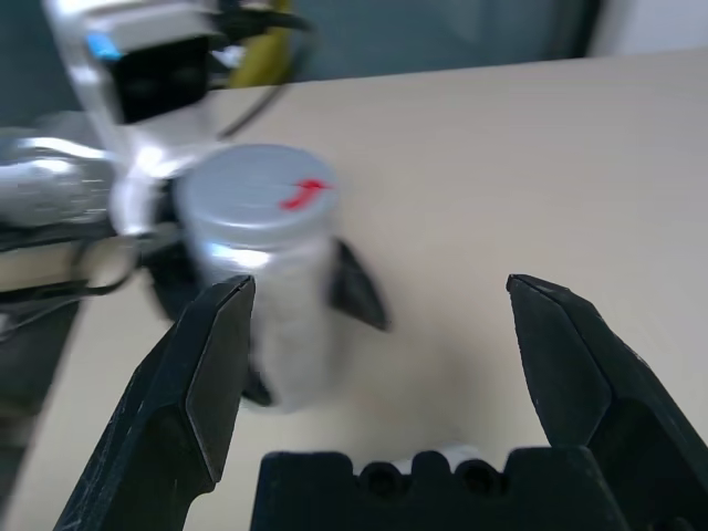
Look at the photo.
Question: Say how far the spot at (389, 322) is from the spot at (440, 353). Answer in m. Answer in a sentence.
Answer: The vector from the spot at (389, 322) to the spot at (440, 353) has a length of 0.043 m.

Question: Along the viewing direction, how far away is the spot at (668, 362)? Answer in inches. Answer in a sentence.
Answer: Looking through the camera, the spot at (668, 362) is about 10.7 in away.

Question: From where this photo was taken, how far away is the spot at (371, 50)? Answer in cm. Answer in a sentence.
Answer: The distance from the camera to the spot at (371, 50) is 115.5 cm.

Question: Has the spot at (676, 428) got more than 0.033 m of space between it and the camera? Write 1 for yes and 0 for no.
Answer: 1

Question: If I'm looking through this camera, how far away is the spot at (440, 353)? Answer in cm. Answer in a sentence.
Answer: The distance from the camera to the spot at (440, 353) is 28.9 cm.

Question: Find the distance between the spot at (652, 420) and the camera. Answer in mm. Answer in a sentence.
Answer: Along the camera's viewing axis, the spot at (652, 420) is 72 mm out.

